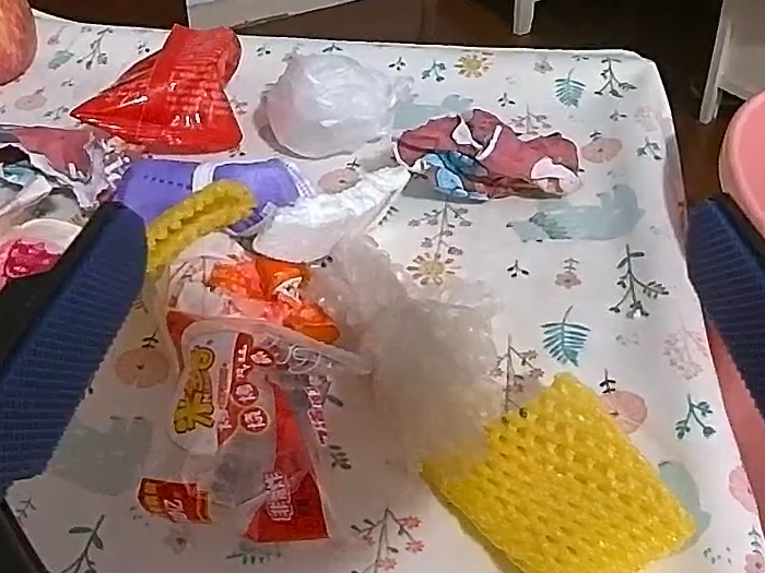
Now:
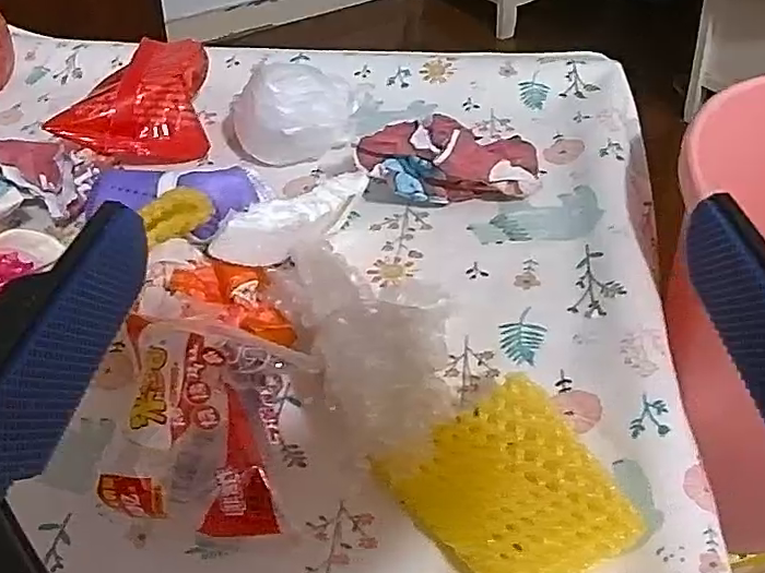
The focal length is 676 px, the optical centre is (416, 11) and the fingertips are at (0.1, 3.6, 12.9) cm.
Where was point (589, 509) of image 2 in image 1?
[641, 510]
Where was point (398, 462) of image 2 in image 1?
[448, 464]
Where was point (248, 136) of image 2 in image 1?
[284, 128]
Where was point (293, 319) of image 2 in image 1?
[337, 317]
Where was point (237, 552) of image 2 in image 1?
[281, 557]
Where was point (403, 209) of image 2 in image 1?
[442, 204]
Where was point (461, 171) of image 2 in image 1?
[503, 168]
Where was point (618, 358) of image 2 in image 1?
[661, 359]
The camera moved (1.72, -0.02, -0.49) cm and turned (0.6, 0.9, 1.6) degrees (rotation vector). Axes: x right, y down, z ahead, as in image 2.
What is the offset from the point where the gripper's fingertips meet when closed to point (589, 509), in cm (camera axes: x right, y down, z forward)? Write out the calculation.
Same point in image 1: (641, 510)
Lens distortion: too large to triangulate
Estimated depth ≈ 16.0 cm
Right of the camera ≈ 5.3 cm
Down from the camera ≈ 15.3 cm
Offset = (right, down, depth) - fingertips = (5.3, 15.3, 16.0) - (0.1, 3.6, 12.9) = (5.2, 11.7, 3.1) cm
Would the fingertips close on that exact spot? no
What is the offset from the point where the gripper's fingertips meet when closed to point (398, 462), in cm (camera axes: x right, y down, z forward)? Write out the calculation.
Same point in image 1: (448, 464)
Lens distortion: too large to triangulate
Estimated depth ≈ 17.9 cm
Right of the camera ≈ -0.6 cm
Down from the camera ≈ 14.3 cm
Offset = (right, down, depth) - fingertips = (-0.6, 14.3, 17.9) - (0.1, 3.6, 12.9) = (-0.7, 10.7, 5.0) cm
Would the fingertips close on that exact spot? no
